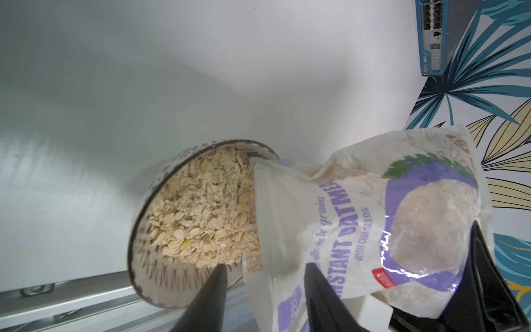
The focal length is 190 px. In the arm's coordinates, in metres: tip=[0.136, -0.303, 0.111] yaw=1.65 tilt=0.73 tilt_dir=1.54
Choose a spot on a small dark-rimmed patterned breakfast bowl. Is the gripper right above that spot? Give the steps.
Small dark-rimmed patterned breakfast bowl: pixel (166, 281)
Spot straight below the gripper: (211, 209)
Offset right in the picture ≈ -0.041 m
Offset up in the picture ≈ -0.035 m
Picture right, in the arm's axes = (cos(yaw), sin(yaw)) = (cos(1.65), sin(1.65)) = (-0.079, 0.997)
Picture up, in the arm's axes = (-sin(yaw), cos(yaw)) = (-0.997, -0.079)
Move = offset right × picture right + offset up × picture up = -0.041 × (-0.079, 0.997) + (-0.035) × (-0.997, -0.079) = (0.038, -0.038) m
Target = tip + move = (0.136, -0.303) + (0.038, -0.038) = (0.174, -0.341) m
Length of the move = √(0.038² + (-0.038)²) = 0.054 m
Lined up (within 0.02 m)? 0.054 ≥ 0.02, so no
